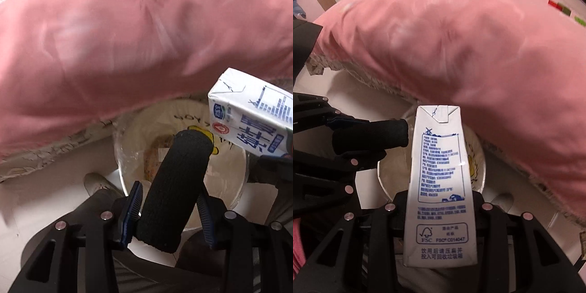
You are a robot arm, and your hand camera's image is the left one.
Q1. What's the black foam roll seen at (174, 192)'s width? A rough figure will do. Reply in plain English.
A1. About 3 centimetres across.

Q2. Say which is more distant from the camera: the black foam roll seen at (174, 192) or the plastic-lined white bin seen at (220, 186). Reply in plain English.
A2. The plastic-lined white bin, by depth.

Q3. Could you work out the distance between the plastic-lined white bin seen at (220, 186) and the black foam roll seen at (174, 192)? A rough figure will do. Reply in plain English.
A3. ~29 centimetres

